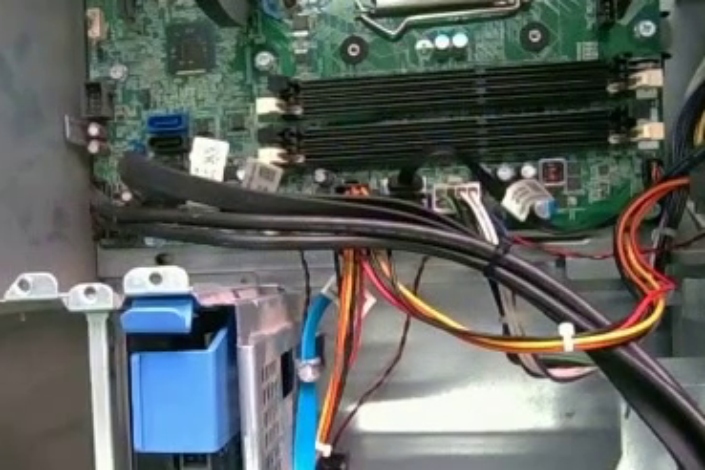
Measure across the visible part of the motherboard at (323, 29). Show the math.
True span: about 24.2 cm
Edge pixels: (88, 29), (660, 29)
Span in pixels = 660 - 88 = 572 px
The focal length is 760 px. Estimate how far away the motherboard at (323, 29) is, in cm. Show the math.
Distance = focal length * true span / span in pixels = 760 * 24.2 / 572 = 32.2 cm
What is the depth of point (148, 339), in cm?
19.7
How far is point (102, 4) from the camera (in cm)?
33.8
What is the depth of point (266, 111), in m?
0.312
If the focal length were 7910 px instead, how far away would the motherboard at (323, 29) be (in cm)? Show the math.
Distance = focal length * true span / span in pixels = 7910 * 24.2 / 572 = 334.7 cm
